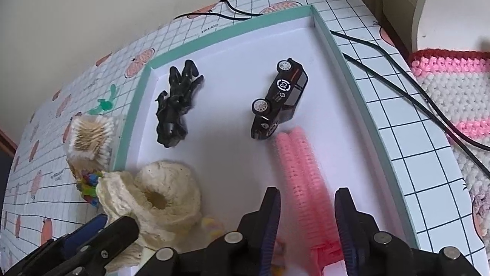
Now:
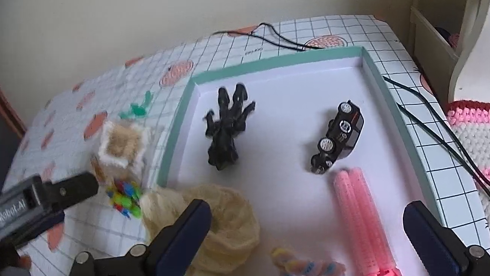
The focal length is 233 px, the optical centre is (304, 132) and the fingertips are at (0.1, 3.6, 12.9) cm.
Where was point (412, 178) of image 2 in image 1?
[365, 136]
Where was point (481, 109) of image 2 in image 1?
[452, 57]
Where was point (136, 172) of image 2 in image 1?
[102, 163]
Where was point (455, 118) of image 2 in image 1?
[421, 69]
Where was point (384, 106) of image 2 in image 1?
[335, 62]
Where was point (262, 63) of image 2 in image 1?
[212, 37]
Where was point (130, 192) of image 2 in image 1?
[95, 181]
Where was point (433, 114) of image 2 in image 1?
[393, 66]
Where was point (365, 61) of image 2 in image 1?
[316, 19]
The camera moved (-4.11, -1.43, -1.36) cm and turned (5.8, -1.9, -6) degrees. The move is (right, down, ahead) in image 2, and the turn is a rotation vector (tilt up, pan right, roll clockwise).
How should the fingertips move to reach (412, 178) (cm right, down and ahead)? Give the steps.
Match in image 1: (365, 136)
Lens distortion: too large to triangulate
Depth ≈ 17.5 cm
Right of the camera ≈ 8.9 cm
Down from the camera ≈ 3.8 cm
Offset = (right, down, depth) - fingertips = (8.9, 3.8, 17.5) - (0.1, 3.6, 12.9) = (8.8, 0.2, 4.6) cm
Between the fingers? no
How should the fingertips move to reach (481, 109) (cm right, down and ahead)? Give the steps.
Match in image 1: (452, 57)
Lens distortion: too large to triangulate
Depth ≈ 22.0 cm
Right of the camera ≈ 21.4 cm
Down from the camera ≈ -2.8 cm
Offset = (right, down, depth) - fingertips = (21.4, -2.8, 22.0) - (0.1, 3.6, 12.9) = (21.3, -6.4, 9.1) cm
Between the fingers? no
